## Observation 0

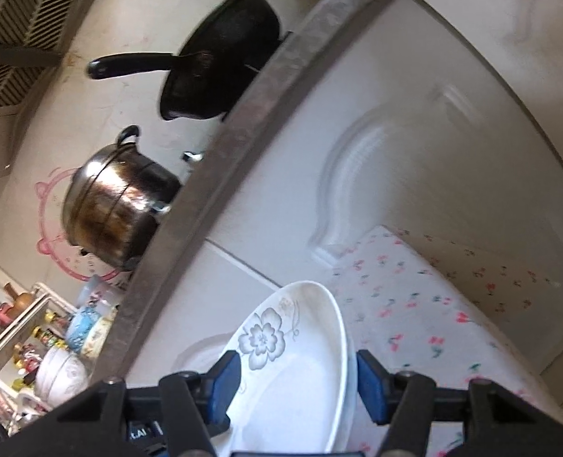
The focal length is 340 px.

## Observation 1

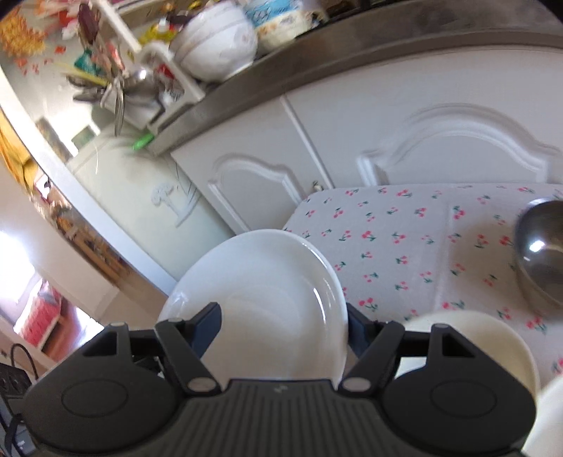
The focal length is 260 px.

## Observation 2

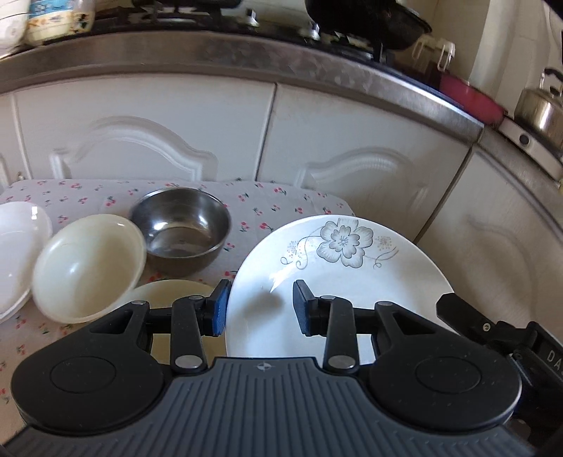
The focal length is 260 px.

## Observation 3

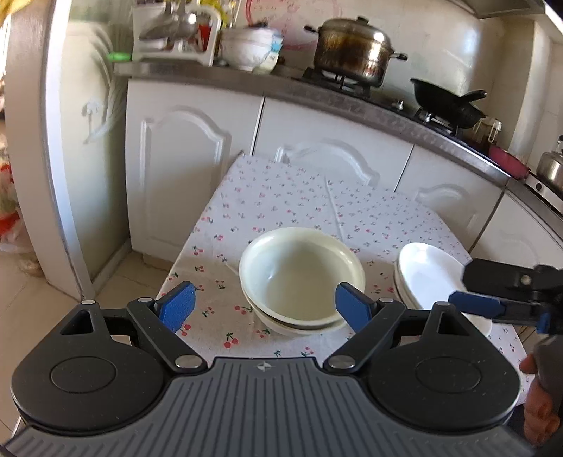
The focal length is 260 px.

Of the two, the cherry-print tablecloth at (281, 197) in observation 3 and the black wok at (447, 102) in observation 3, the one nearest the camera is the cherry-print tablecloth.
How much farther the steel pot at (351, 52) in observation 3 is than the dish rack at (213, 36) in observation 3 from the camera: 4.6 inches.
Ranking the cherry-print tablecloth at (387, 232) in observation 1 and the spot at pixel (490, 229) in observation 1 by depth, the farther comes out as the cherry-print tablecloth at (387, 232) in observation 1.
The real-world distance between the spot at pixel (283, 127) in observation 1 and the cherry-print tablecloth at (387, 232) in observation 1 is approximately 7.5 inches.
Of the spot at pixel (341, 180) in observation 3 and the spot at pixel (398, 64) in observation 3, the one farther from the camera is the spot at pixel (398, 64) in observation 3.
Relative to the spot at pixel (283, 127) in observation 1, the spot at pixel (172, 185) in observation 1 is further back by 12.3 inches.
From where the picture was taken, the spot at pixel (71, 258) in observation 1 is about 69.6 inches away.
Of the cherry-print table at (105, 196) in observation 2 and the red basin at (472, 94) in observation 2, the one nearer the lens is the cherry-print table.
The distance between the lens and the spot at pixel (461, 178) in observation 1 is 9.0 inches.
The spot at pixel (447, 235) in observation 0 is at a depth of 14.6 inches.
